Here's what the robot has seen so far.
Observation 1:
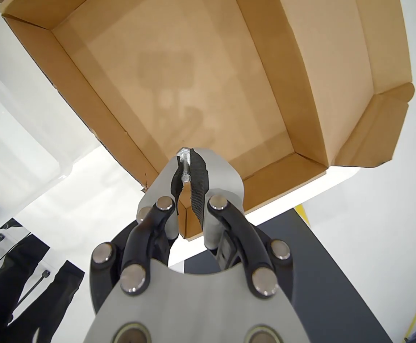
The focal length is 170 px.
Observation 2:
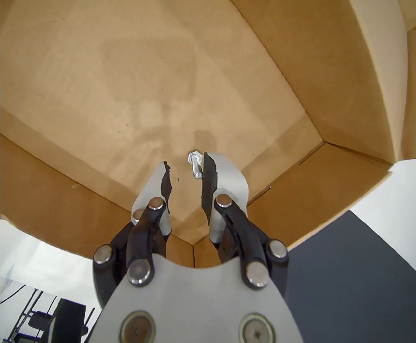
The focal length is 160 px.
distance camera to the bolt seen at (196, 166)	140 millimeters
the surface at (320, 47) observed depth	82 millimeters
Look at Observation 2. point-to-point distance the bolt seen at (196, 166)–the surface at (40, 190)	129 millimeters
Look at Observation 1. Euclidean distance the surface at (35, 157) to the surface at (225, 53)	309 millimeters
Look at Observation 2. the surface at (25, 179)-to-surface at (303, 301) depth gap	437 millimeters
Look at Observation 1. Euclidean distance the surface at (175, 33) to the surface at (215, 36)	48 millimeters
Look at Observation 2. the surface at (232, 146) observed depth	153 millimeters
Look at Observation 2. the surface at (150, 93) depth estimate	128 millimeters
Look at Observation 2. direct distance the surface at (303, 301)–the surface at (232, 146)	773 millimeters
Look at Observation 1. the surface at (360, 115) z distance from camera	256 millimeters
